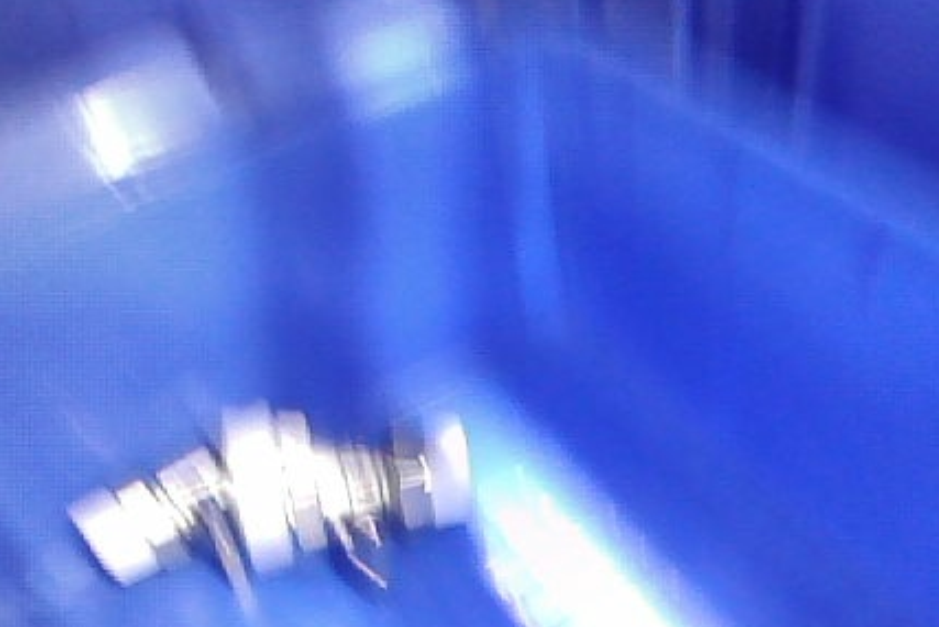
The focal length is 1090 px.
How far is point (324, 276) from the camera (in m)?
0.481
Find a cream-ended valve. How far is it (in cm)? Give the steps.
Location: (267, 496)
Endpoints: (78, 530), (470, 473)
Span in pixels = √((470 - 78)² + (530 - 473)²) = 396 px
Real span ≈ 17.0 cm
Distance from the camera = focal length · real span / span in pixels = 1090 · 17.0 / 396 = 46.8 cm
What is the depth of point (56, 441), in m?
0.457
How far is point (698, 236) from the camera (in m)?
0.417
